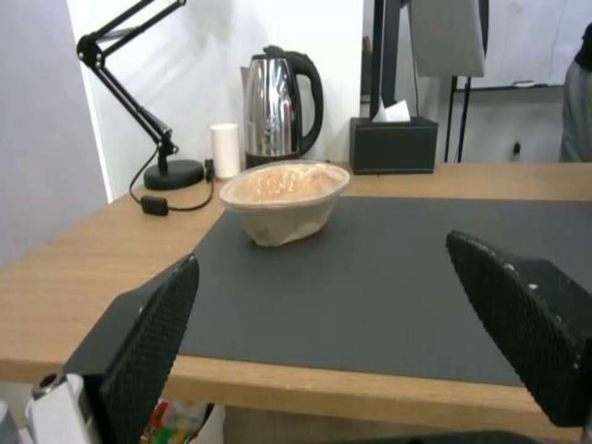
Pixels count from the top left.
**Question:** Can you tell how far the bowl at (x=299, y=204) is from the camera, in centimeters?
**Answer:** 38.0 cm, roughly.

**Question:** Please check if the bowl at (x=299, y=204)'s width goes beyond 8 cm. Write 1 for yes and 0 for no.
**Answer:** 1

